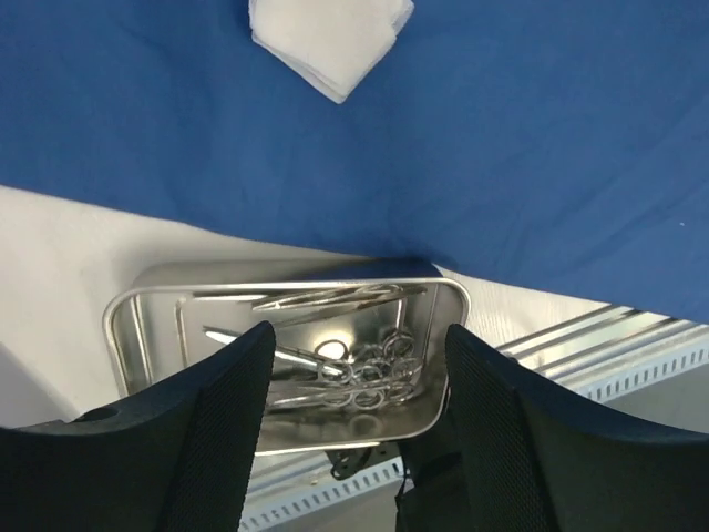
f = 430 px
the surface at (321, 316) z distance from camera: 34.3 centimeters
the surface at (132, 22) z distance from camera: 22.4 centimeters
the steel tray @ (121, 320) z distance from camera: 27.0 centimeters
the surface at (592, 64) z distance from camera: 28.5 centimeters
